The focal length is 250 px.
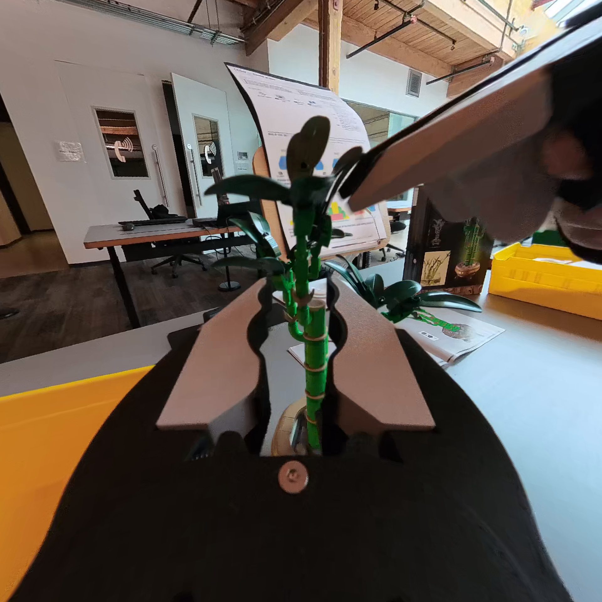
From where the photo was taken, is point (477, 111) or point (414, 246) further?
point (414, 246)

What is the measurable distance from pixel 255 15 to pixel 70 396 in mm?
5086

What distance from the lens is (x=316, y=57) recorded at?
12.971ft

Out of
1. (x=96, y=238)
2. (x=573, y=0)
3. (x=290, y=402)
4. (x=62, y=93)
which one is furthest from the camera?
(x=573, y=0)

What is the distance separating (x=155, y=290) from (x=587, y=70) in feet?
10.287

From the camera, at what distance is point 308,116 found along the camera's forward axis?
0.530 metres

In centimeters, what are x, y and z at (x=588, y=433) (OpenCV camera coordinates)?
(32.4, 14.9, 28.5)

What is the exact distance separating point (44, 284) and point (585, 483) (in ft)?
14.186

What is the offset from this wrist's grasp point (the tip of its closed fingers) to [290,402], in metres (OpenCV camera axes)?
(-0.014, 0.149, 0.183)

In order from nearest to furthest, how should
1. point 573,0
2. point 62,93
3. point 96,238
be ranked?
1. point 96,238
2. point 62,93
3. point 573,0

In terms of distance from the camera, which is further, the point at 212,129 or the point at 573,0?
the point at 573,0

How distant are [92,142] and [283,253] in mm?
4362

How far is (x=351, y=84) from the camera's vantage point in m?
4.493

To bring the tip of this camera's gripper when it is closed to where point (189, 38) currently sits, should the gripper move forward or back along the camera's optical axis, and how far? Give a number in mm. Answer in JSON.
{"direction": "forward", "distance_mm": 3308}

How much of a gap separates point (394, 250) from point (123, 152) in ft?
13.508

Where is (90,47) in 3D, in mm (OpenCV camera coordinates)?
(-2509, -3022, 3014)

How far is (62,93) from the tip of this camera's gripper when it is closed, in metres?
4.733

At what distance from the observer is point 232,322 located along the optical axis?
97 millimetres

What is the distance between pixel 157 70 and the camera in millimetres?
3397

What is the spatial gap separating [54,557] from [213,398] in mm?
36

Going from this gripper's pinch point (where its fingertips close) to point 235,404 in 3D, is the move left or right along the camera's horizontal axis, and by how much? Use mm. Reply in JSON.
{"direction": "left", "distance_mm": 17}

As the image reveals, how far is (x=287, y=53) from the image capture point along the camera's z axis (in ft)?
12.168

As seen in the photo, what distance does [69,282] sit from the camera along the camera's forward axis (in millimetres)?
3013

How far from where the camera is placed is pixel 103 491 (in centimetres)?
5.2

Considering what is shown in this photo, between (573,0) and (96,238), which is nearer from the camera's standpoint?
(96,238)

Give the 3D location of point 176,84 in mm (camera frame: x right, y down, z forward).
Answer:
(-1678, -2903, 3392)

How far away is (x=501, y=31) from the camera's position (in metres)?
4.299
